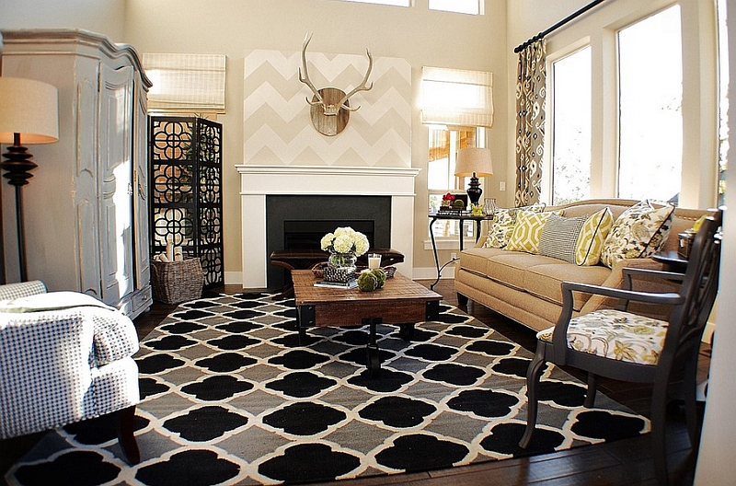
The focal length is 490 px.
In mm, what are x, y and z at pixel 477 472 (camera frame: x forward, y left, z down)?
(1767, -394, 823)

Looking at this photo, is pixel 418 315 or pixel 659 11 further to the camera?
pixel 659 11

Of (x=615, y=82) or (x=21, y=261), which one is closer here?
(x=21, y=261)

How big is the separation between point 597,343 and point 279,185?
413 centimetres

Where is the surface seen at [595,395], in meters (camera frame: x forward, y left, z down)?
(2.38, -1.10, 0.73)

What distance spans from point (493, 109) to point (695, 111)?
281 centimetres

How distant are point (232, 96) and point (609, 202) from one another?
13.2 feet

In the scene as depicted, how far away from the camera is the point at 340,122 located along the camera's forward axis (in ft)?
18.4

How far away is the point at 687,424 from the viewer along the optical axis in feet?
6.26

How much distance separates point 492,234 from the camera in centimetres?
455

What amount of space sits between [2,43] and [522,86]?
15.7 feet

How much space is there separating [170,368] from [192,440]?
966 millimetres

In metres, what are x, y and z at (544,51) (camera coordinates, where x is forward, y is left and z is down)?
(5.23, -1.87, -2.04)

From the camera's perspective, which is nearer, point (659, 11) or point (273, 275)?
point (659, 11)

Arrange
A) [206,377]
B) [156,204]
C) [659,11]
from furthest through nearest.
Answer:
[156,204] > [659,11] > [206,377]

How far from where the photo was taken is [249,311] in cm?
428

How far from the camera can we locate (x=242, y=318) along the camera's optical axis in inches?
159

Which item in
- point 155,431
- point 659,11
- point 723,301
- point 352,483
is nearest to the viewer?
point 723,301

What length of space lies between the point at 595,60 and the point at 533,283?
2570mm

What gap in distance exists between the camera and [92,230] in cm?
299

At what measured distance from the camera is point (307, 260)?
4695 mm

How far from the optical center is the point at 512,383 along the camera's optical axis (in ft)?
8.66

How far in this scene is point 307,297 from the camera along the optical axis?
2.84 meters
